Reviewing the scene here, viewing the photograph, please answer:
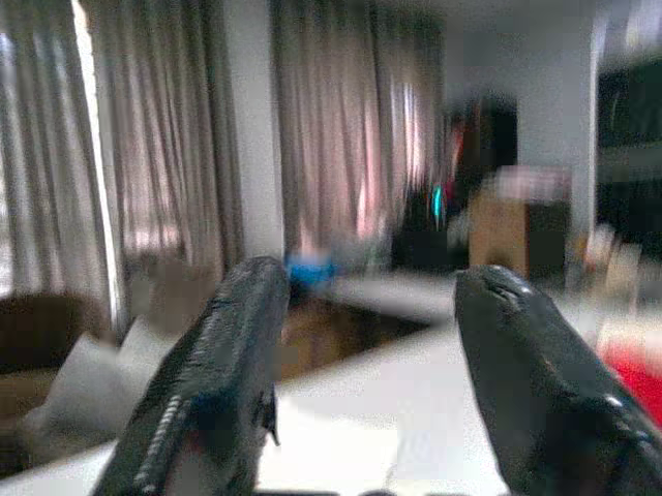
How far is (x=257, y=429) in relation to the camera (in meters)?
0.071

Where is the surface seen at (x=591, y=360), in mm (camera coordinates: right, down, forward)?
(40, 17, 64)

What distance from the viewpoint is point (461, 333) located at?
3.83 inches

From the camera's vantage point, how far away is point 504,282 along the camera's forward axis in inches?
3.37

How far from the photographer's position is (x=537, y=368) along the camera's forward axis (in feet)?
0.213

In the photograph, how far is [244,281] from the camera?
8.3 centimetres

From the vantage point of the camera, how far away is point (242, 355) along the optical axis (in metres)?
0.064

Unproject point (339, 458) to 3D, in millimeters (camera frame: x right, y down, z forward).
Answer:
(9, 272, 548)

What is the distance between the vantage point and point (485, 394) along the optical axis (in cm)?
8.2

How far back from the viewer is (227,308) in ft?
0.244

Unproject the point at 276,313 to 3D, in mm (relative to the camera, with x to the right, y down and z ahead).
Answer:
(-11, 13, 85)

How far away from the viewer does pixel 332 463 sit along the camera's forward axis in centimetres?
53.9
